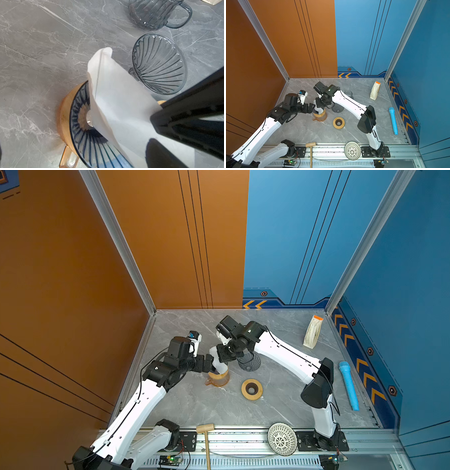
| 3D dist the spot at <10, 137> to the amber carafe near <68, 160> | 11.9 cm. |
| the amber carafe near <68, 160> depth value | 21.4 cm. |
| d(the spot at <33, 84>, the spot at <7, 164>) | 13.1 cm. |
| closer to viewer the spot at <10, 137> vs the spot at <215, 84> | The spot at <215, 84>. |
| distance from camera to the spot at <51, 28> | 30.8 cm. |
